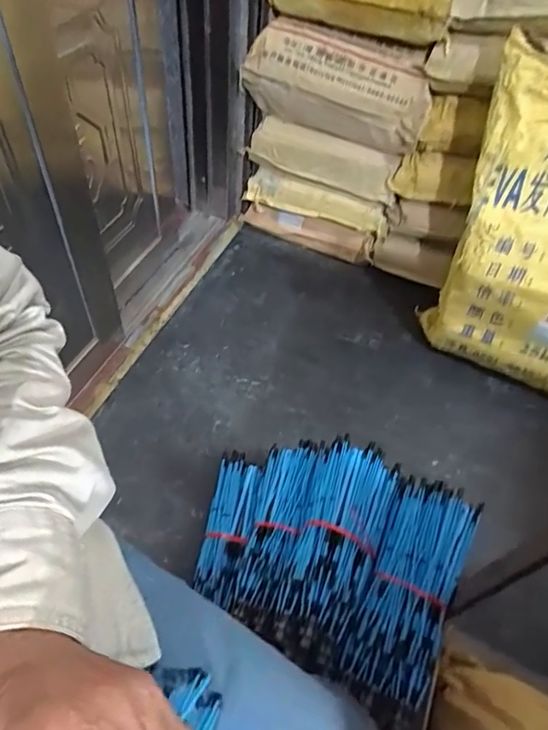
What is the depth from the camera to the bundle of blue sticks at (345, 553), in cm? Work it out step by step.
Edges: (350, 442), (300, 624)
Real size across the line of sight ≈ 29.1 cm
Size in pixels = sqrt((350 - 300)^2 + (624 - 442)^2) = 189 px
Focal length ≈ 480 px
Depth = focal length * real size / size in pixels = 480 * 29.1 / 189 = 73.9 cm
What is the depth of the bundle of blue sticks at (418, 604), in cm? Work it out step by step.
Edges: (435, 482), (372, 712)
Real size across the line of sight ≈ 33.4 cm
Size in pixels = sqrt((435 - 372)^2 + (712 - 482)^2) = 238 px
Depth = focal length * real size / size in pixels = 480 * 33.4 / 238 = 67.4 cm
